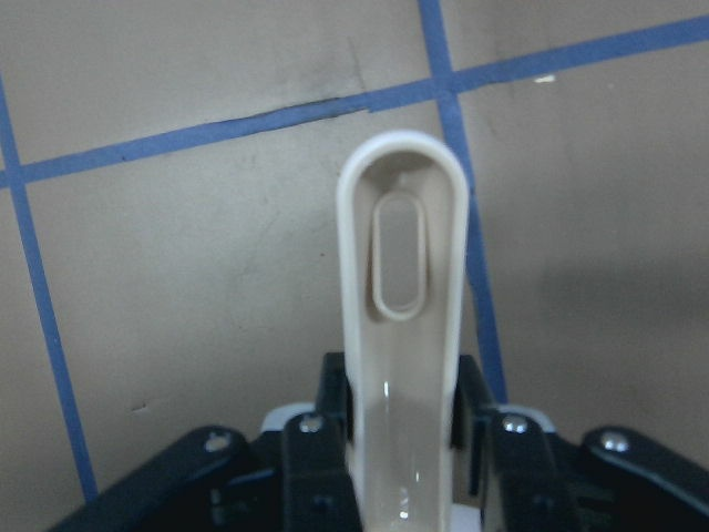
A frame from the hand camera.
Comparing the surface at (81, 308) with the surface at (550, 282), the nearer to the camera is the surface at (550, 282).
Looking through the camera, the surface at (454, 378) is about 14.1 centimetres away.
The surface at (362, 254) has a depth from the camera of 14.2 centimetres.
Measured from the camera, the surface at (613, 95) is 23.5 centimetres away.
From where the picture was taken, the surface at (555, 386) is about 24.6 centimetres away.
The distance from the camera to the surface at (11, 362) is 29.7 centimetres.
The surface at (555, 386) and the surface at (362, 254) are 15.2 centimetres apart.
